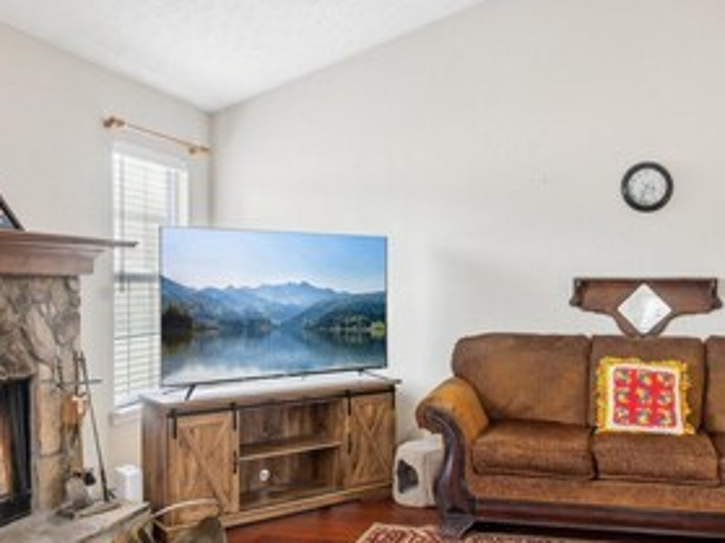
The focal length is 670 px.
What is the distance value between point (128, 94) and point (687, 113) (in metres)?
3.24

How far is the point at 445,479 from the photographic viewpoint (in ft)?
10.8

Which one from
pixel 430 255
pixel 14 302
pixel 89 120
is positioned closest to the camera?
pixel 14 302

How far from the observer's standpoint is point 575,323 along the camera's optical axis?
4.05 metres

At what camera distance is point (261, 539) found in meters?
3.36

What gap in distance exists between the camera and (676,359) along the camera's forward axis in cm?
351

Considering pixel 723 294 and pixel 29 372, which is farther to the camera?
pixel 723 294

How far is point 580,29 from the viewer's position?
407 cm

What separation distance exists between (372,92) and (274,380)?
1.96m

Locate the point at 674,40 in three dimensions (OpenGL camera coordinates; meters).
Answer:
(1.87, 1.38, -3.89)

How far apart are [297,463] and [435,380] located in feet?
3.30

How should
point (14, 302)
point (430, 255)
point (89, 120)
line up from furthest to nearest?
point (430, 255) > point (89, 120) > point (14, 302)

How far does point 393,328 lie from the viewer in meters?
4.46

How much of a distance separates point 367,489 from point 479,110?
2.43 metres

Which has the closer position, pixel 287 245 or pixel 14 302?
pixel 14 302

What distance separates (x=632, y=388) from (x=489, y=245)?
1.27 m

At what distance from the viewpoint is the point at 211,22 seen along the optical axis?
3.53 metres

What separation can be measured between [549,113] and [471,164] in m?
0.58

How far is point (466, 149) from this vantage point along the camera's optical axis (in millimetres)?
4282

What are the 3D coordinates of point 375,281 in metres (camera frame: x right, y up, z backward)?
(0.10, -0.07, -4.08)

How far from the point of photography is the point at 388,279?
4385 millimetres

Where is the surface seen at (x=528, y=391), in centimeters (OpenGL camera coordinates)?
(96, -68, -374)
